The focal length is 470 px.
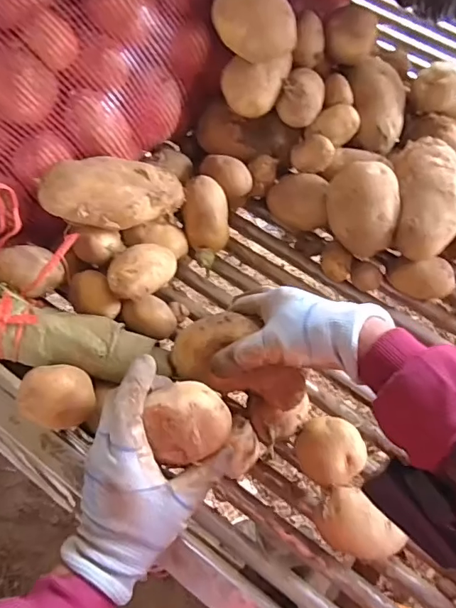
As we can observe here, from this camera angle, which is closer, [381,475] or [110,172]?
[381,475]

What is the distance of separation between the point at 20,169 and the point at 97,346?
19.0 cm

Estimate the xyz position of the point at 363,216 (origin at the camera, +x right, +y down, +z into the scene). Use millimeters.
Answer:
(134, -86, 468)

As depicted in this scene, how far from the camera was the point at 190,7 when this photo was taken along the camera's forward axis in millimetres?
472

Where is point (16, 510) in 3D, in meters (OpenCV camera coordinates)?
(-0.534, 0.522, 1.190)

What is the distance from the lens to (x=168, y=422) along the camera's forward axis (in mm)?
332

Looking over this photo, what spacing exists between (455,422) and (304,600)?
0.765 feet

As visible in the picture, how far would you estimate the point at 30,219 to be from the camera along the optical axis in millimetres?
469

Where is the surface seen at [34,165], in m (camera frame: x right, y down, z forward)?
(-0.183, -0.130, 0.445)

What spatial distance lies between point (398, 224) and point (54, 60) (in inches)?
14.22

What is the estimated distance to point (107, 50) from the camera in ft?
1.412

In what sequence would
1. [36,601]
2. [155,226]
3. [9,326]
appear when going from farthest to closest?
[155,226] > [9,326] > [36,601]

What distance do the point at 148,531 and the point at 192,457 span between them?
0.056 m

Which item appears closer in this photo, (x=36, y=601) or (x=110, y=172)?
(x=36, y=601)

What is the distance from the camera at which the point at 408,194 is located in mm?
483

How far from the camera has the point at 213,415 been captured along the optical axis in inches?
13.11

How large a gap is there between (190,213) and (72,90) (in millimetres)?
159

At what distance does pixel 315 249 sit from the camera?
21.47 inches

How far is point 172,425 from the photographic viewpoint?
0.332 meters

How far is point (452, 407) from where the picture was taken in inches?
11.03

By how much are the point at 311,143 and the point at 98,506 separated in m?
0.406

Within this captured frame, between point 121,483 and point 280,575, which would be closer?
point 121,483

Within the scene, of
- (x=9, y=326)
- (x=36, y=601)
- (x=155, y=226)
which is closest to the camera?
(x=36, y=601)
